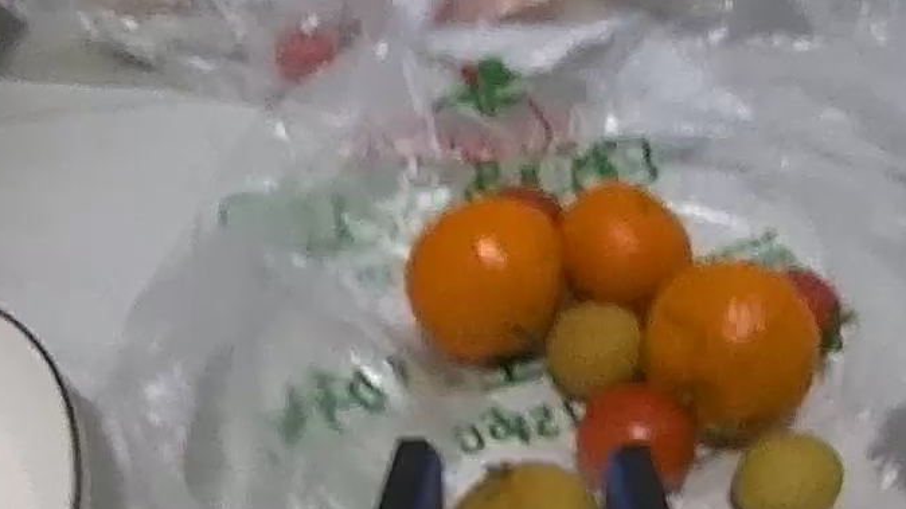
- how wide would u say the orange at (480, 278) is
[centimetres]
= 4.1
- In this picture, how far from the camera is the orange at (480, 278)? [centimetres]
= 20.9
